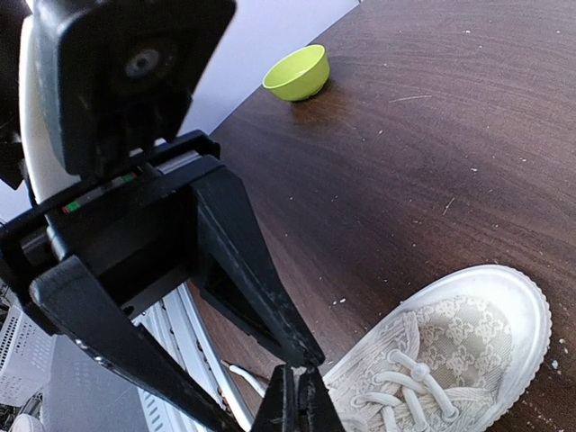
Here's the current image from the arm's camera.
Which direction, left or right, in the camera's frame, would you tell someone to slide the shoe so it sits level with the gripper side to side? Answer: left
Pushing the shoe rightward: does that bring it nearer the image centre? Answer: no
